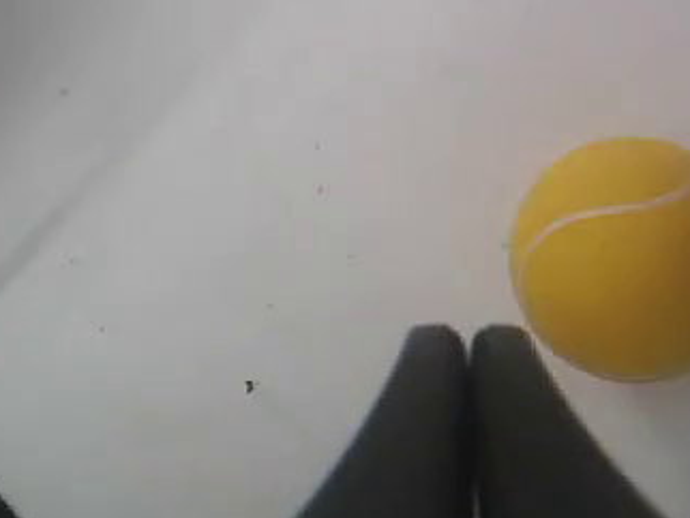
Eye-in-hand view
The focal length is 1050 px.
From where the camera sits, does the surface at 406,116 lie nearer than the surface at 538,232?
No.
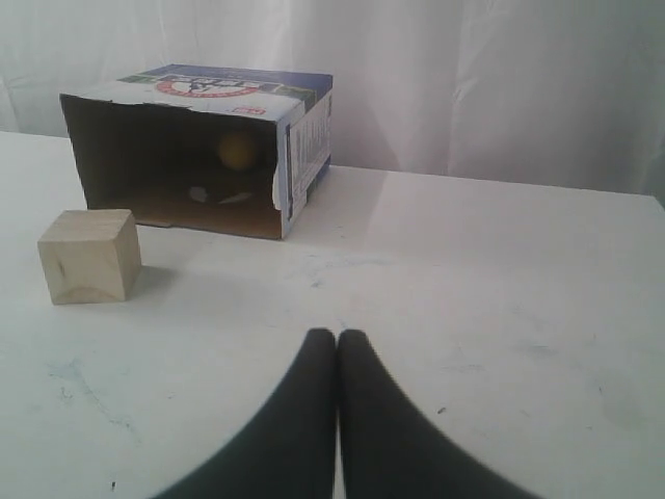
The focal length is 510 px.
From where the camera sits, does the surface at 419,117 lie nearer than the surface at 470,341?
No.
